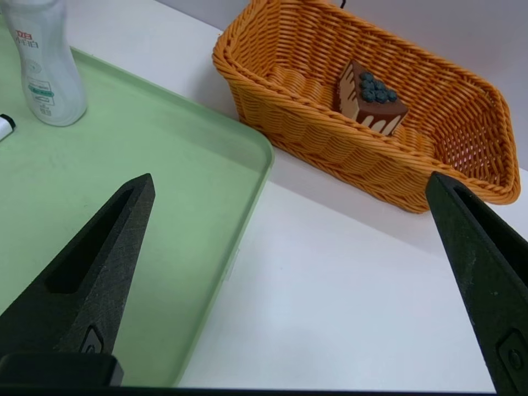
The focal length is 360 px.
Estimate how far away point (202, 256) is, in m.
0.284
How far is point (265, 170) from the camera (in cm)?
35.1
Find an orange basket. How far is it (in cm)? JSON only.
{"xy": [285, 48], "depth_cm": 43.4}
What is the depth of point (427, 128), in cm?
44.2
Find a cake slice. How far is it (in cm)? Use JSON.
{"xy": [366, 100], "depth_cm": 36.6}
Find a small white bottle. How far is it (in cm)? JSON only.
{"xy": [53, 89], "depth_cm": 28.2}
